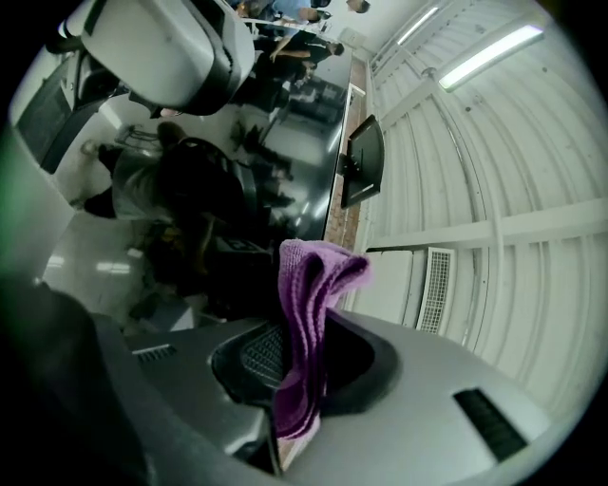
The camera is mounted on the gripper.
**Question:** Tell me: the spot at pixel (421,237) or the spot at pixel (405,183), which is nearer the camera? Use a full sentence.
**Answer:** Of the spot at pixel (421,237) and the spot at pixel (405,183), the camera is closer to the spot at pixel (421,237).

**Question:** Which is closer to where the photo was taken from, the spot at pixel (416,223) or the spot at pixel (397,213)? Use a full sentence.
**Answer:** In this photo, of the spot at pixel (416,223) and the spot at pixel (397,213), the one closer to the camera is the spot at pixel (416,223).

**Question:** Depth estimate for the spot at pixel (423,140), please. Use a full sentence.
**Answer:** In camera coordinates, the spot at pixel (423,140) has a depth of 1.14 meters.

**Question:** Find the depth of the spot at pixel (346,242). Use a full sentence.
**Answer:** The spot at pixel (346,242) has a depth from the camera of 1.45 meters.

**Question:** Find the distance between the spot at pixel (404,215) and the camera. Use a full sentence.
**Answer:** The distance from the camera to the spot at pixel (404,215) is 1.27 meters.

